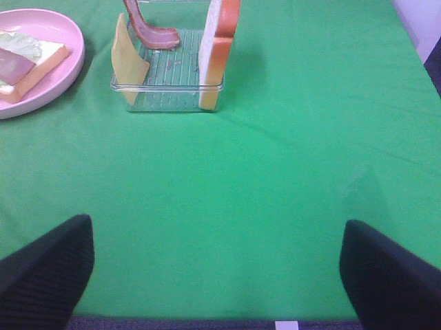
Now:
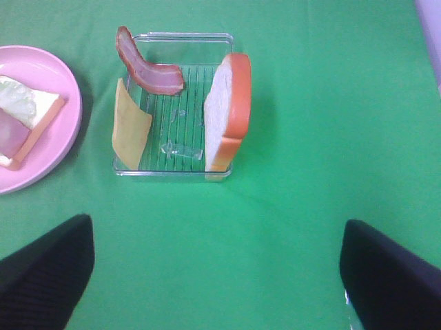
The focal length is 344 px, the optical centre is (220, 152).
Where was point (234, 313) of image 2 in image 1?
[227, 219]
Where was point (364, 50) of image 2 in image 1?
[342, 19]
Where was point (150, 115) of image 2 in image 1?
[148, 63]
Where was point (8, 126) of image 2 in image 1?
[13, 63]
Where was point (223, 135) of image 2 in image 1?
[215, 35]
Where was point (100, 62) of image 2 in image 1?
[104, 28]
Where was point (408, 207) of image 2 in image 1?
[395, 131]
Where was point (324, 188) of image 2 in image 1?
[312, 117]
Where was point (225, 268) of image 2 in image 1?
[217, 181]
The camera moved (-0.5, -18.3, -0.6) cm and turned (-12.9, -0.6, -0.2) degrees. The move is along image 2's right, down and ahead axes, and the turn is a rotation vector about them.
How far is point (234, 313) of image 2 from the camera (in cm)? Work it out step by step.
In image 1: (227, 219)
Lens distortion: small
Corrected for the turn = (227, 219) rotated by (12.9, 0.6, 0.2) degrees = (230, 141)
Parallax in y = 141 - 313 = -172 px
Pixels from centre = 141 - 152 = -11 px
Depth = (focal length * move down - pixels from centre * move ahead) / parallax = (344 * (-18.3) - (-11) * (-0.6)) / (-172) = (-6295.2 - 6.6) / (-172) = -6301.8 / (-172) = 36.6 cm
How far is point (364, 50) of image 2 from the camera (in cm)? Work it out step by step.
In image 1: (342, 19)
Lens distortion: small
Corrected for the turn = (342, 19) rotated by (12.9, 0.6, 0.2) degrees = (362, -81)
Parallax in y = -81 - 50 = -131 px
Pixels from centre = -81 - 152 = -233 px
Depth = (focal length * move down - pixels from centre * move ahead) / parallax = (344 * (-18.3) - (-233) * (-0.6)) / (-131) = (-6295.2 - 139.8) / (-131) = -6435 / (-131) = 49.1 cm
